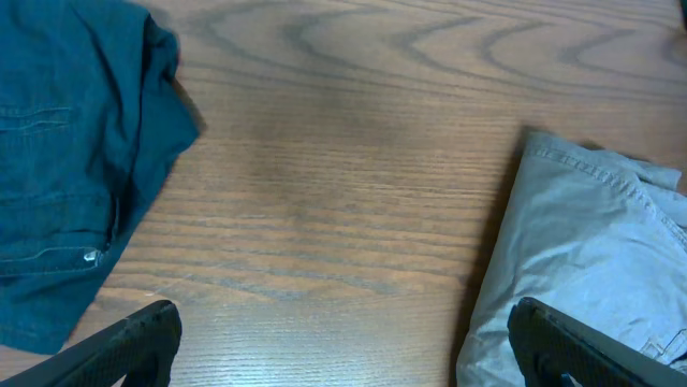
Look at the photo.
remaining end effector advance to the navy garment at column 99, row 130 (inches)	7
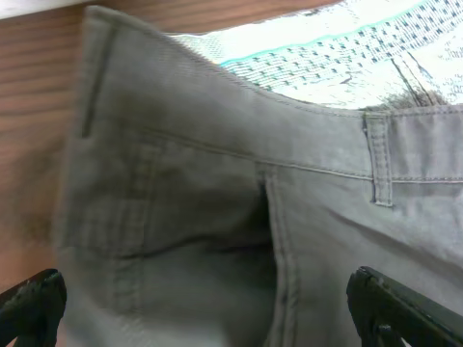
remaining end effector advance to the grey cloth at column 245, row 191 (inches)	3
